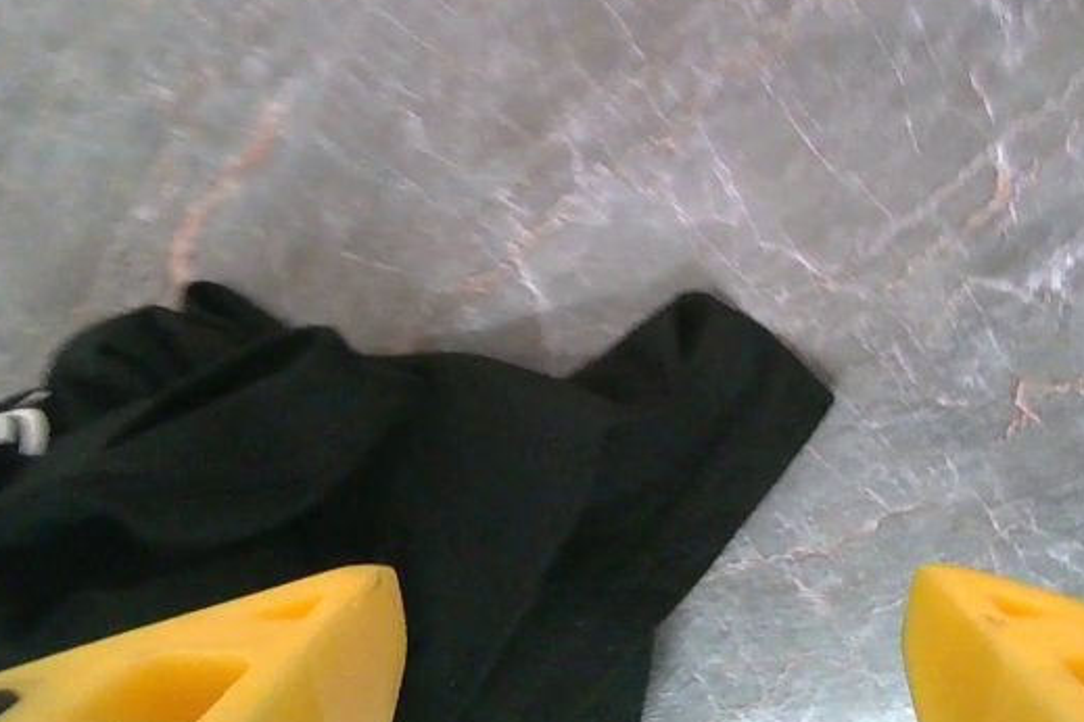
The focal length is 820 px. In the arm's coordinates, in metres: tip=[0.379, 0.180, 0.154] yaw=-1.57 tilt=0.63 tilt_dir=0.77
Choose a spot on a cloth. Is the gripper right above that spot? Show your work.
Cloth: at (207, 453)
Where the gripper would land: (879, 425)
Offset right in the image: about -0.143 m
Offset up in the image: about -0.006 m
Image right, in the arm's axes = (cos(yaw), sin(yaw)) = (cos(-1.57), sin(-1.57)) = (0.001, -1.000)
Image up, in the arm's axes = (-sin(yaw), cos(yaw)) = (1.000, 0.001)
Move = offset right * image right + offset up * image up = -0.143 * (0.001, -1.000) + (-0.006) * (1.000, 0.001) = (-0.006, 0.143) m
Goal = tip + move = (0.379, 0.180) + (-0.006, 0.143) = (0.373, 0.323) m
Distance to move = sqrt((-0.006)^2 + 0.143^2) = 0.143 m
Lined up (within 0.02 m)? 0.143 >= 0.02, so no
